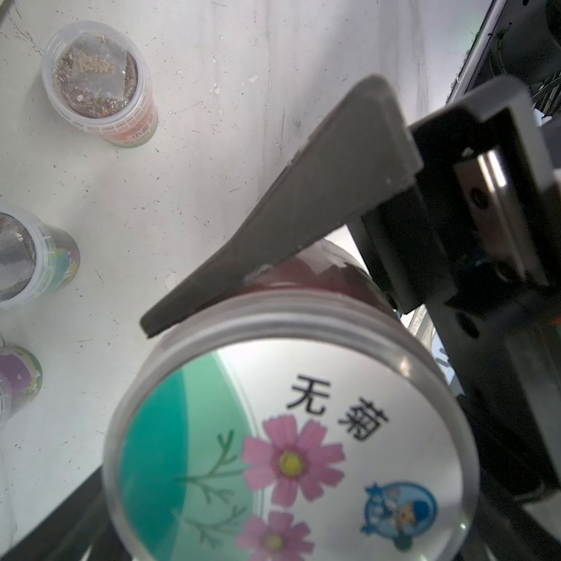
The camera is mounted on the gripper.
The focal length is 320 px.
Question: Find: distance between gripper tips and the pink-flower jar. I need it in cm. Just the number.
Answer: 3.8

